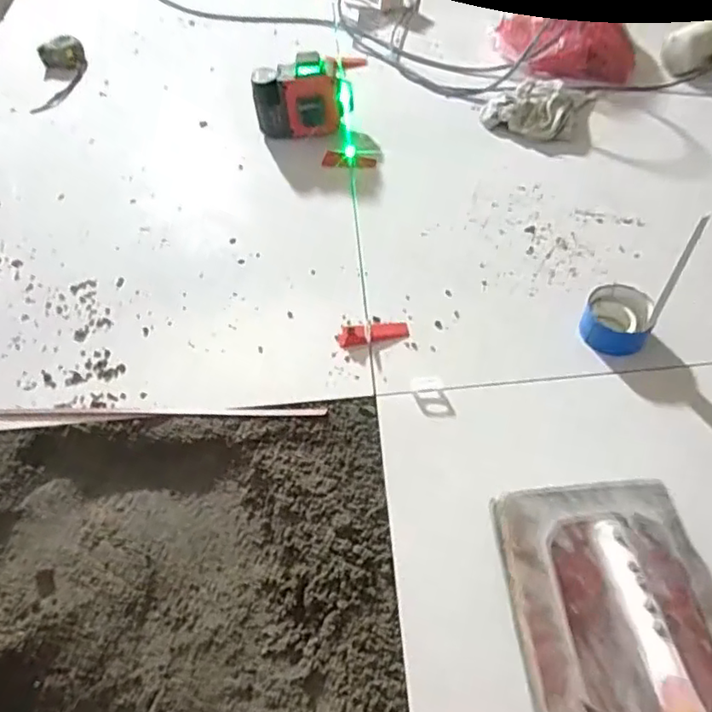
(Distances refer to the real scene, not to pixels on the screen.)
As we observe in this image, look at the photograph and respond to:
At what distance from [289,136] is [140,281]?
369mm

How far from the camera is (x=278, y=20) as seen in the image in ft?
4.26

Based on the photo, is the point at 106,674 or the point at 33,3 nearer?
the point at 106,674

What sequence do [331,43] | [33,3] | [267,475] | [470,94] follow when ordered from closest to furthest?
[267,475] → [470,94] → [331,43] → [33,3]

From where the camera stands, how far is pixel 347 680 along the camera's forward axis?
50.1cm

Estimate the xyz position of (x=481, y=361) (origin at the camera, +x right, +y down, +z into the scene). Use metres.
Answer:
(0.148, 0.007, 0.704)

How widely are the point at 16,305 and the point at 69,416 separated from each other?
8.66 inches

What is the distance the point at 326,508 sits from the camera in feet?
1.96

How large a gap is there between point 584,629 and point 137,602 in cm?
41.2

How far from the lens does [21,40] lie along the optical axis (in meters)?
1.28

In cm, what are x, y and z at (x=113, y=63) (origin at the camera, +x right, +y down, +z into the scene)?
(-48.8, -59.0, 120.7)

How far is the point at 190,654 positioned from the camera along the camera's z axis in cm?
55.1

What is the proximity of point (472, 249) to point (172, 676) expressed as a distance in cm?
61.0

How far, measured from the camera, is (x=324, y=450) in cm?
65.4

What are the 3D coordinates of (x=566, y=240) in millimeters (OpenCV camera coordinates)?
(288, -158, 817)

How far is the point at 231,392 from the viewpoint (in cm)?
70.4

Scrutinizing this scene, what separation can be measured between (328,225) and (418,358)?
0.906 feet

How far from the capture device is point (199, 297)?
2.635 feet

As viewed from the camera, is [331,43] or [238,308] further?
[331,43]

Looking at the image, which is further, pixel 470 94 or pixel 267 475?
pixel 470 94

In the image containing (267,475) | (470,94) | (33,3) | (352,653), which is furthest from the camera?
(33,3)

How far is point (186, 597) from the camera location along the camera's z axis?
589 mm

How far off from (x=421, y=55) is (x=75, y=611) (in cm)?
108.0
